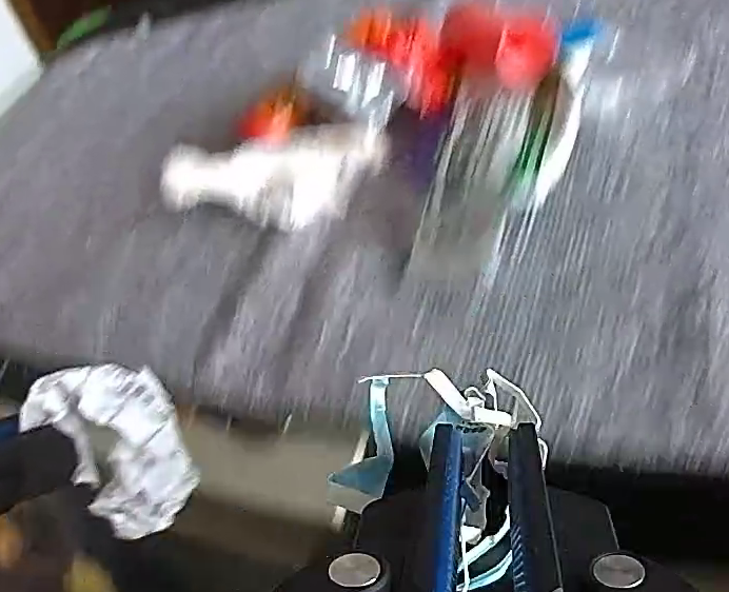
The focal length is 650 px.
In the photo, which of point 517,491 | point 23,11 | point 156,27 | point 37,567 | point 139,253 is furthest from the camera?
point 23,11

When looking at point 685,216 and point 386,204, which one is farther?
point 386,204

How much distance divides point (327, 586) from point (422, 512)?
0.067 feet

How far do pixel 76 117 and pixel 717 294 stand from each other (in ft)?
1.766

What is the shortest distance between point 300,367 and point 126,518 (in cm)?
9.8

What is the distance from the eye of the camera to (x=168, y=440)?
0.555ft

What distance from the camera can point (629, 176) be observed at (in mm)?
262

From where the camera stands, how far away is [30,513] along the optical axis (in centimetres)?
41.4

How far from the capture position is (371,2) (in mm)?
484

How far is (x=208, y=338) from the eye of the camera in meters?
0.279

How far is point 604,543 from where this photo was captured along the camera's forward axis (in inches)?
3.33

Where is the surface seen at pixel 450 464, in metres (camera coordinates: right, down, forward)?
(0.014, 0.028, 0.105)

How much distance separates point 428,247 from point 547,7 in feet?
0.757

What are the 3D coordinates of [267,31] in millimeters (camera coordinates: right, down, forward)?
(-87, -219, 509)

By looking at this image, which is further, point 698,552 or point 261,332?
point 698,552

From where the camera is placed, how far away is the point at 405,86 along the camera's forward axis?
29.1cm

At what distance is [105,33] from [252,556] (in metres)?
0.627

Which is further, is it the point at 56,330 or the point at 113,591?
the point at 113,591

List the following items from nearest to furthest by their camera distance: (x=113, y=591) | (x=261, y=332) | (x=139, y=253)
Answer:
(x=261, y=332) < (x=139, y=253) < (x=113, y=591)

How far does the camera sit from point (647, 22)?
1.138 feet

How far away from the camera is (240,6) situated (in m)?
0.583

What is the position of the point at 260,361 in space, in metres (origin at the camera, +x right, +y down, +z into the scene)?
(-0.042, 0.026, 0.260)
